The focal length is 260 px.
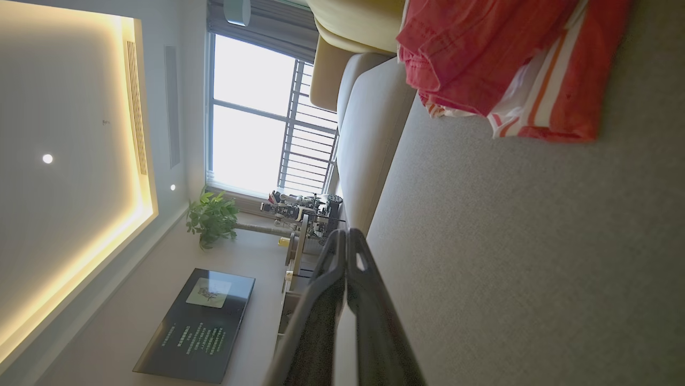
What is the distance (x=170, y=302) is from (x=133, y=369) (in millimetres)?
632

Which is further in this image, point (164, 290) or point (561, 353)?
point (164, 290)

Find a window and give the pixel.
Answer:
(257,134)

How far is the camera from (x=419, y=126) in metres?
0.333

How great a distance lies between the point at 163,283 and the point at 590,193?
10.938 ft

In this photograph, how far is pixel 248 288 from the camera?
2748mm

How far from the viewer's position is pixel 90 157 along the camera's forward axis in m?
2.196

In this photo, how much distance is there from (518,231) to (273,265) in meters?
3.213

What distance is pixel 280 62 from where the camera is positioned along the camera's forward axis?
309.7cm

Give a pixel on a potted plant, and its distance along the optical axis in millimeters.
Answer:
(211,217), 3254 millimeters

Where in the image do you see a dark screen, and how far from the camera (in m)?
(195, 327), 2.318 m

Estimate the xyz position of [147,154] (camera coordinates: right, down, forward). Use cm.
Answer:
(-199.8, -38.9, 268.7)

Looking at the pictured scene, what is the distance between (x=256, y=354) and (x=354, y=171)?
86.64 inches

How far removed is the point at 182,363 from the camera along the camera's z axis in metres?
2.075

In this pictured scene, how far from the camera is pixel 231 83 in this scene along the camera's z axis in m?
3.243

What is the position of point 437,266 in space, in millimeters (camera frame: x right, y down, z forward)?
(85, 67, 235)

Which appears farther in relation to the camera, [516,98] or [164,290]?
[164,290]

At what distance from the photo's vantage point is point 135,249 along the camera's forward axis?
9.257 feet

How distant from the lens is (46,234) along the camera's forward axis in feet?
6.457
